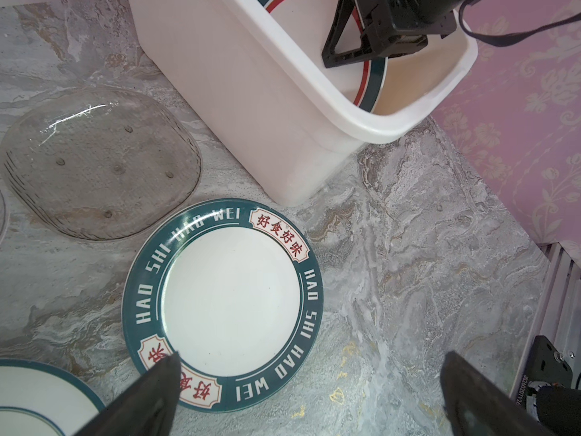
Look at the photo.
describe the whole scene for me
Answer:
A tabletop with a marble look holds a white bin, a white plate with a lettered teal rim, a clear plate and part of another white plate. A black gripper-like device reaches into the bin, where part of a striped plate shows. There's a pink floral surface on the right, and two blurry fingertips poke in at the bottom.
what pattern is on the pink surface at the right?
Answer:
It has a pale floral pattern.
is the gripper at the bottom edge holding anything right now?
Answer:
No, its two blurry fingers are apart with nothing gripped between them.
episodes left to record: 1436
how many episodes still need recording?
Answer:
1436 episodes
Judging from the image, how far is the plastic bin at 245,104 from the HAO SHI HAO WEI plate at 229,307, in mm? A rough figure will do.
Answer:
Estimated: 178 mm.
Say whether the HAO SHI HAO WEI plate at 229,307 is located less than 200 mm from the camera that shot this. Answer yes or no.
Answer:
no
